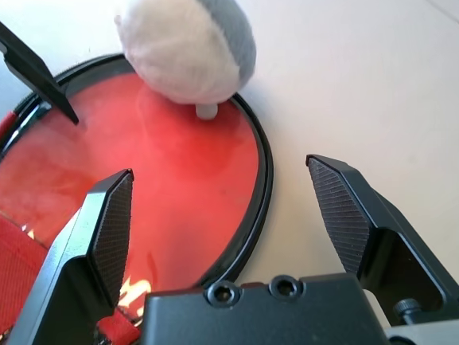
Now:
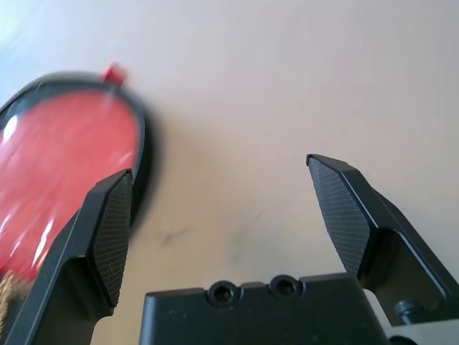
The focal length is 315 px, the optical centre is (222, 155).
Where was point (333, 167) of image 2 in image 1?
on the gripper
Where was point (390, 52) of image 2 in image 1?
out of view
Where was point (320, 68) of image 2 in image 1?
out of view
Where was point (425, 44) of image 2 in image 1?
out of view
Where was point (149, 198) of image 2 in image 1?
[245, 255]
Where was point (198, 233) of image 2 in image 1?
hidden
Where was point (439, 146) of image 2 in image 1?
out of view
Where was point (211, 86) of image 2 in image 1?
[343, 141]
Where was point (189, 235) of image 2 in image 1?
hidden
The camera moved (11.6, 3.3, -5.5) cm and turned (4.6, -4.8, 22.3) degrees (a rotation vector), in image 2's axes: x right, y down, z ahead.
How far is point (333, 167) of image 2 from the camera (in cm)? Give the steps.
Match in image 1: it moves with the camera, so can't triangulate
Estimated depth ≈ 11.2 cm
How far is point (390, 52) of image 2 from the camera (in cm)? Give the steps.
Match in image 1: out of view, so can't triangulate
Estimated depth ≈ 27.4 cm
